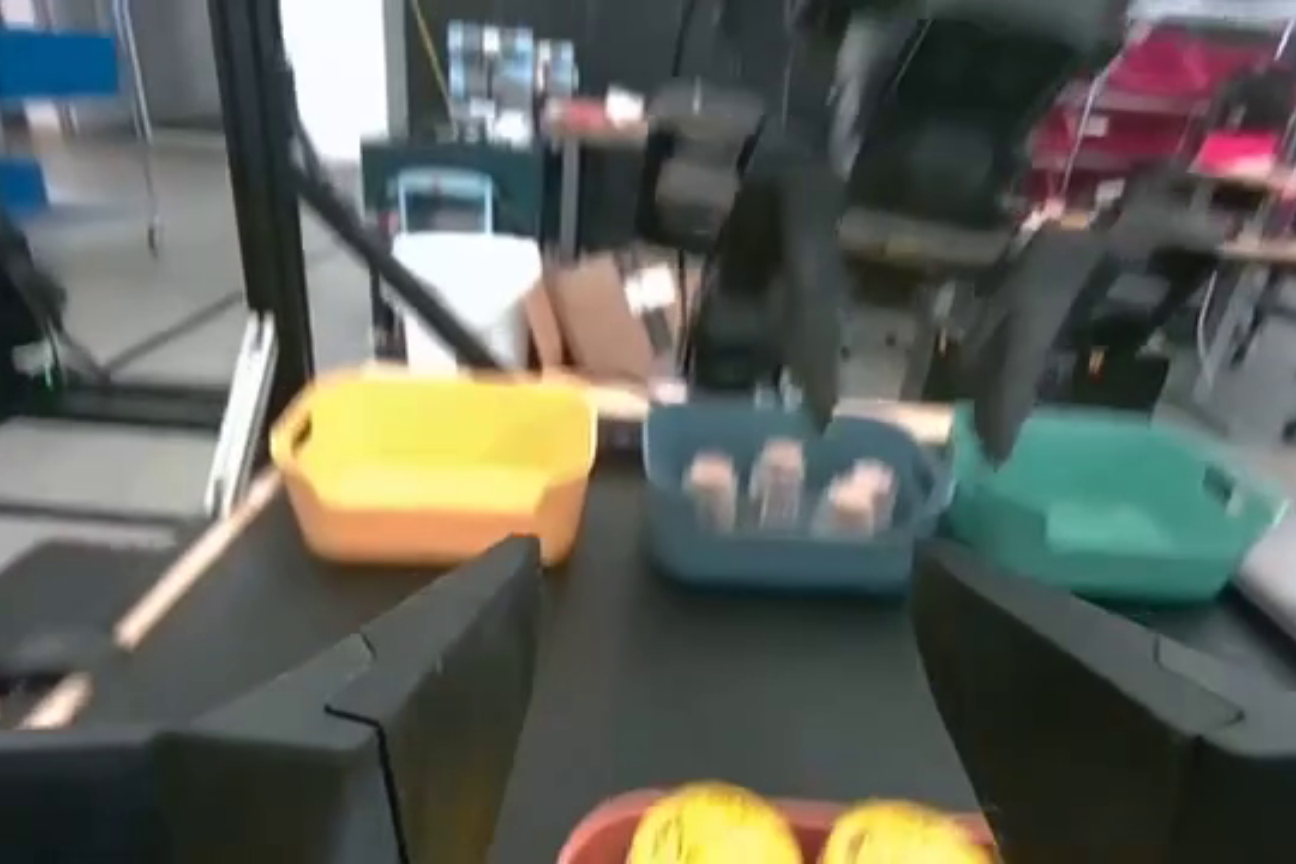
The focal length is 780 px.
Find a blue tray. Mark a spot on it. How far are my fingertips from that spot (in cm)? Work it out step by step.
Where the fingertips would meet: at (726, 567), depth ≈ 10.9 cm
Blue tray: at (774, 562), depth ≈ 50.9 cm
Forward = object depth − fingertip depth = 50.9 − 10.9 = 40.0 cm
Right of the fingertips ≈ 7.0 cm
Down from the fingertips ≈ 6.5 cm
Straight-line distance = √(forward² + right² + down²) = √(40.0² + 7.0² + 6.5²) = 41.1 cm
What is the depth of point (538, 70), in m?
2.54
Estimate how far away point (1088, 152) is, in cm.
359.6
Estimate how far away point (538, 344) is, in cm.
235.9
